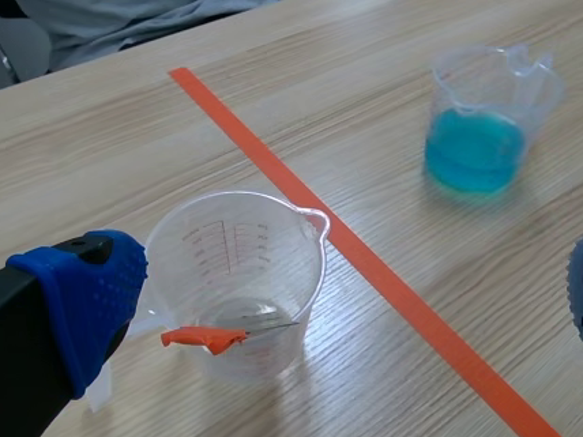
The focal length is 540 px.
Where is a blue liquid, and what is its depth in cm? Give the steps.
Position in the image: (471, 149)
Endpoints: (427, 146), (520, 157)
Apparent span = sqrt((520 - 427)**2 + (157 - 146)**2) = 94 px
Real span ~ 7.0 cm
Distance from the camera = focal length * real span / apparent span = 540 * 7.0 / 94 = 40.2 cm
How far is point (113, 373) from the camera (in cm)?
32.0
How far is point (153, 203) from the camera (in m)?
0.413
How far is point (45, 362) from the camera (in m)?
0.085
